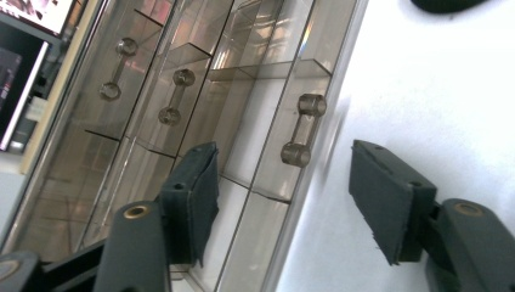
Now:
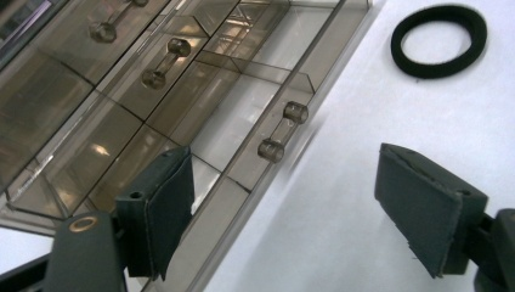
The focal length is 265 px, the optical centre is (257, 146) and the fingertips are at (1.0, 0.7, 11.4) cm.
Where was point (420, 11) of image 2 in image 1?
out of view
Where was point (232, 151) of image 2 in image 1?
[256, 164]
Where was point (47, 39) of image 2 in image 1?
[70, 113]
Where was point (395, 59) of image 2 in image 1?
[415, 1]
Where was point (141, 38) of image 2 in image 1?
[148, 80]
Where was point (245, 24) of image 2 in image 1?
[245, 28]
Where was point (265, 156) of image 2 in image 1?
[289, 162]
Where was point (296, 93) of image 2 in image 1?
[308, 83]
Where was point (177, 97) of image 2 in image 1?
[199, 124]
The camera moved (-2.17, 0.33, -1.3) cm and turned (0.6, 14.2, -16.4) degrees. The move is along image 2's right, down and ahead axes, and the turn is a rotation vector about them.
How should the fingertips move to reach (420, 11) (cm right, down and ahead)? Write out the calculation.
In image 1: out of view, so can't triangulate
Depth by eye: about 15.1 cm
Right of the camera: about 9.4 cm
Down from the camera: about -7.8 cm
Offset = (right, down, depth) - fingertips = (9.4, -7.8, 15.1) - (1.0, 0.7, 11.4) = (8.4, -8.5, 3.7) cm
If I closed now, would that point be between the fingertips? no
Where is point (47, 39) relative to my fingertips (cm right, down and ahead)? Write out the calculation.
In image 1: (70, 113)
Lens distortion: small
Corrected for the turn = (70, 113) rotated by (-0.6, -14.2, 16.4) degrees = (-27, 33)
Parallax in x = -27 - 47 = -74 px
Pixels from centre = -27 - 257 = -284 px
Depth = (focal length * move right - pixels from centre * move ahead) / parallax = (265 * (-2.17) - (-284) * (-1.3)) / (-74) = (-575.05 - 369.2) / (-74) = -944.25 / (-74) = 12.8 cm
Right of the camera: about -10.3 cm
Down from the camera: about -5.2 cm
Offset = (right, down, depth) - fingertips = (-10.3, -5.2, 12.8) - (1.0, 0.7, 11.4) = (-11.3, -5.9, 1.4) cm
If I closed now, would that point be between the fingertips? no
